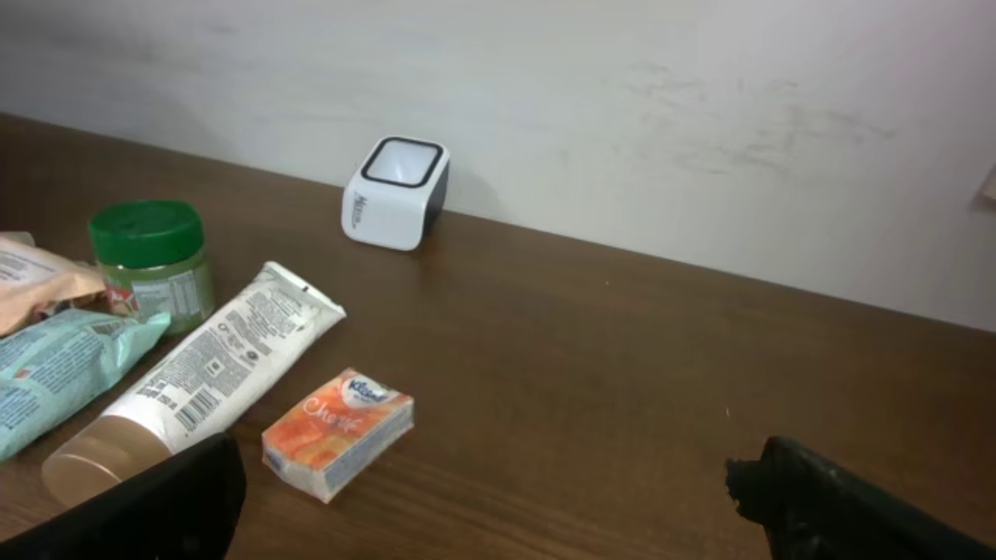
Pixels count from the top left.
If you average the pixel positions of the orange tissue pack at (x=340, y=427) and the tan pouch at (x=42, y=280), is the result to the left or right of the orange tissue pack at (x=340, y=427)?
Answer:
Left
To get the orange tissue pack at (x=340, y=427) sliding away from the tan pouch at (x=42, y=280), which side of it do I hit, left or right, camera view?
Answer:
Left
